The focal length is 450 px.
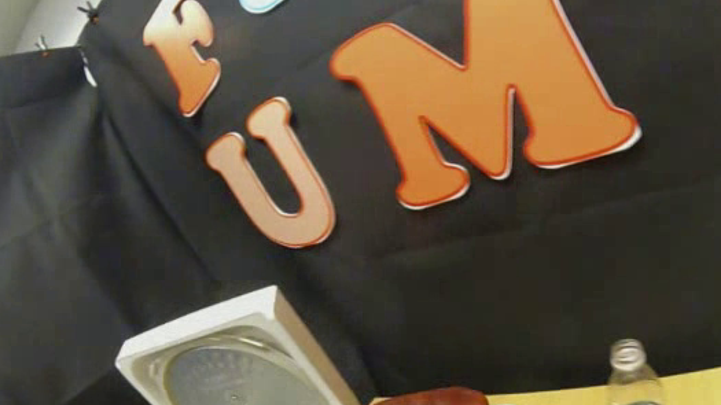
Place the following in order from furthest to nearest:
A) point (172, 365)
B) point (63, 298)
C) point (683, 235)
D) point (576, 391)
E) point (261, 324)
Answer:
1. point (63, 298)
2. point (576, 391)
3. point (683, 235)
4. point (172, 365)
5. point (261, 324)

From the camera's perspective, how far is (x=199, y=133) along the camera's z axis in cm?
91.0

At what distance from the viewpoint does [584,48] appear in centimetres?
48.0

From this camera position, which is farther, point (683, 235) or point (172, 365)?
point (683, 235)

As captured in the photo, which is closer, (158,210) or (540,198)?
(540,198)

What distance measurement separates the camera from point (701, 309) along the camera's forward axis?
48.5 centimetres

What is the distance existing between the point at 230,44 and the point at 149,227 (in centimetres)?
60.4

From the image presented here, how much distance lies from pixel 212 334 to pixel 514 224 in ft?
1.470

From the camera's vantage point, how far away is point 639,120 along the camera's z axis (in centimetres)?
47.4

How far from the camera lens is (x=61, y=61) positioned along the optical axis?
1.052m

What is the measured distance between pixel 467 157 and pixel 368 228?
237 millimetres

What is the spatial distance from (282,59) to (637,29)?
553mm

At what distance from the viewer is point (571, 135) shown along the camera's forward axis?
1.731ft

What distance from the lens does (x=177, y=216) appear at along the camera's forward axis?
3.556 ft

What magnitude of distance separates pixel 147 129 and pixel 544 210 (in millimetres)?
939

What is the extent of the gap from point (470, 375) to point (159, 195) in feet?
2.984

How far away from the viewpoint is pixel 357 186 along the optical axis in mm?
740

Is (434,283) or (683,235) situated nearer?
(683,235)

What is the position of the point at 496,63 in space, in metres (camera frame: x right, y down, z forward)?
(0.176, -0.215, 0.545)

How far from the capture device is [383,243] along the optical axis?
76.1cm

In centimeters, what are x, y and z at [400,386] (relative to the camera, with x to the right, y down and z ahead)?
(8.3, 44.9, 87.4)

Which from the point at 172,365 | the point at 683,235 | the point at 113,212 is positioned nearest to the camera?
the point at 172,365

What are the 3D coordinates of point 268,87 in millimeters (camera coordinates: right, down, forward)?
(-165, -238, 760)
